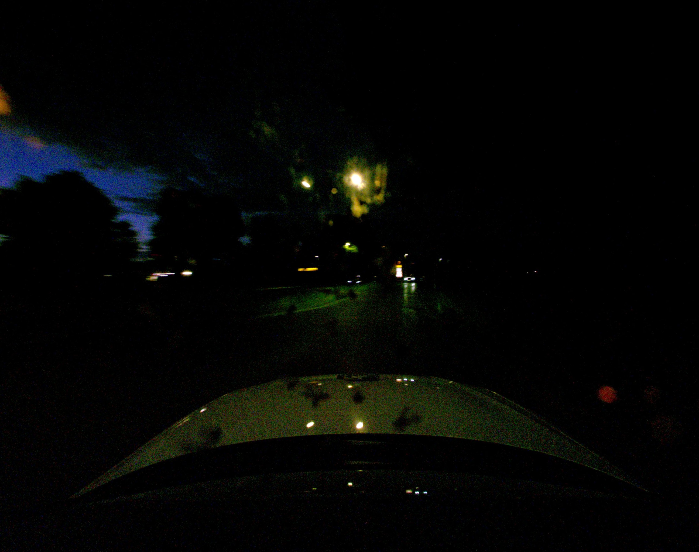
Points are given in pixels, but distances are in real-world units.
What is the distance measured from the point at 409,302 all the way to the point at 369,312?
4.48 meters

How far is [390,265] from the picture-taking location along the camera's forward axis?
70358mm

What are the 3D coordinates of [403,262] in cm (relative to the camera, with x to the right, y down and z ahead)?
(1426, -351, 7662)

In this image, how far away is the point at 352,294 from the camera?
711 inches

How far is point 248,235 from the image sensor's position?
41.0 meters

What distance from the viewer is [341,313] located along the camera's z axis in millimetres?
9884

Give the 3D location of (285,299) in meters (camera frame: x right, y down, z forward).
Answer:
(-2.93, 1.06, 11.09)

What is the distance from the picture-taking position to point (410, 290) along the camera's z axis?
23.1m

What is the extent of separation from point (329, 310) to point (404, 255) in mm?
68963

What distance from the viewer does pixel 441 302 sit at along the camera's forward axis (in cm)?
1037

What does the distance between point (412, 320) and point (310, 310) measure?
409cm

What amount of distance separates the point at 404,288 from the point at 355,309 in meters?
16.3

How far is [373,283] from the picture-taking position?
85.5ft

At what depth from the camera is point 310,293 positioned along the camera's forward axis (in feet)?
43.8

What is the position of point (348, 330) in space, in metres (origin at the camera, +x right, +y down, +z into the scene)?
(-0.16, 1.47, 6.99)

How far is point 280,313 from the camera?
9.65m

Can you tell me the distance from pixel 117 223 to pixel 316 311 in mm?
27884
